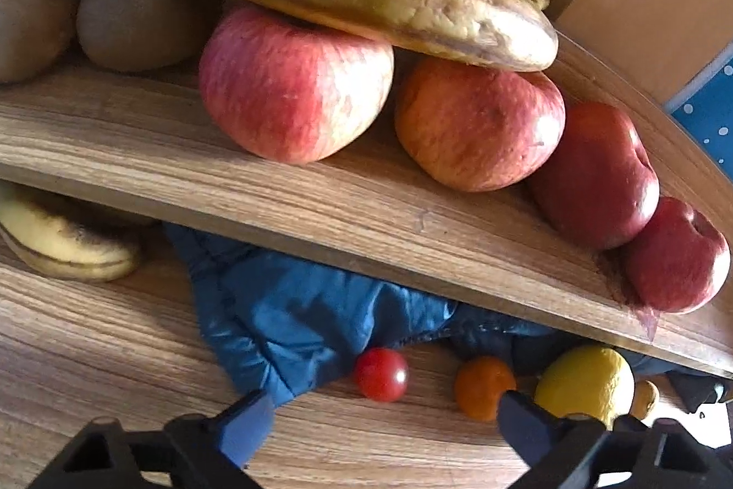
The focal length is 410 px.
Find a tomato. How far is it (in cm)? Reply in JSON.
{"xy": [380, 371], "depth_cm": 17.2}
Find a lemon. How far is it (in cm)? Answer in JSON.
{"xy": [590, 380], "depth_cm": 18.3}
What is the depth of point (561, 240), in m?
0.182
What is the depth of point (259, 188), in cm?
12.9
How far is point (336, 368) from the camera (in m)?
0.176
